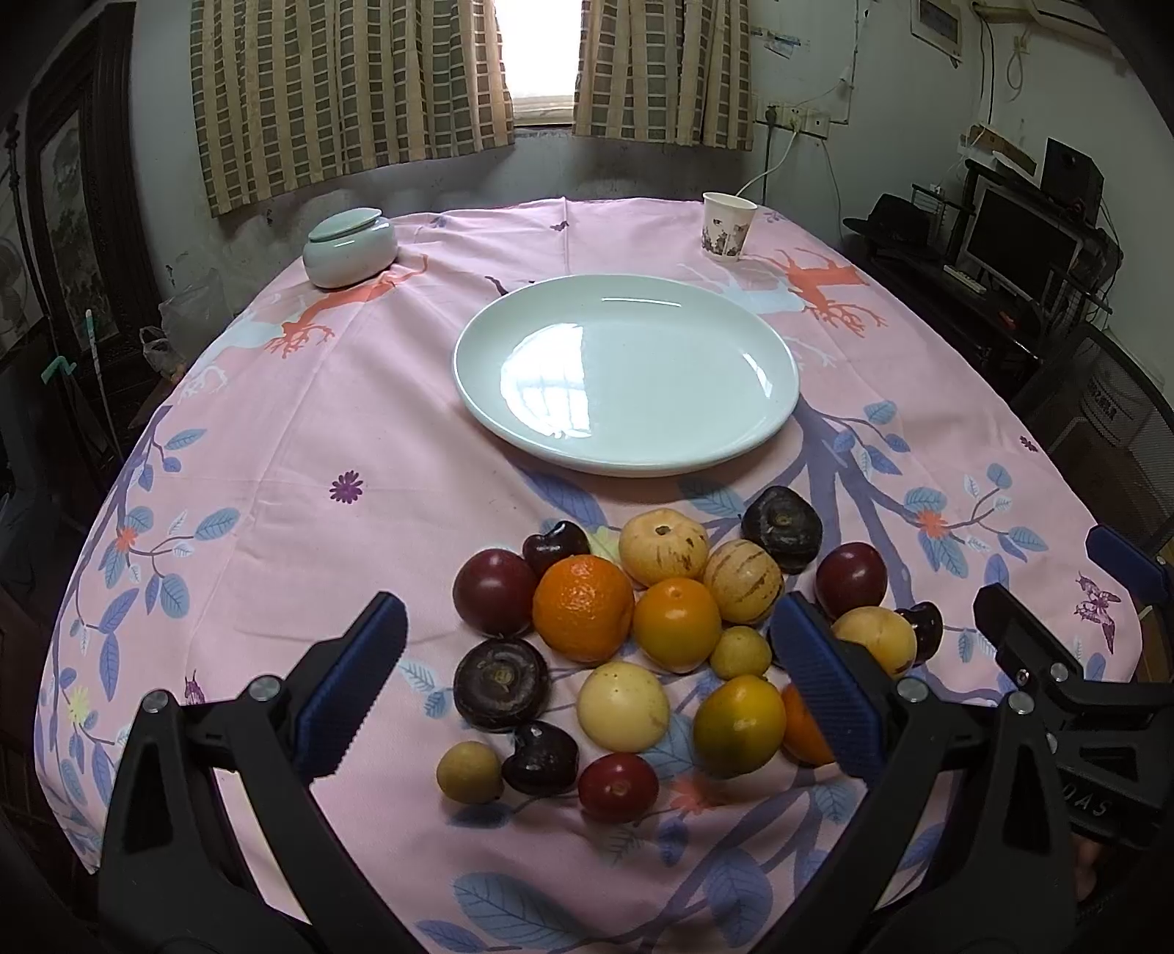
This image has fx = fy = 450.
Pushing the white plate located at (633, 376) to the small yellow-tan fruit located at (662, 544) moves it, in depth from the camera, closer
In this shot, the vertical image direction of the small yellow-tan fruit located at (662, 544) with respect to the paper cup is down.
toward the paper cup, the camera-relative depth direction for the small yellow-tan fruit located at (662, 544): farther
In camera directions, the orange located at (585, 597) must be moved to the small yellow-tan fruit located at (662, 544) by 3.5cm to the right, 1.8cm up and 2.4cm forward.
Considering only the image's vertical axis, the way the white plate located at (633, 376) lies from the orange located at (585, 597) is up.
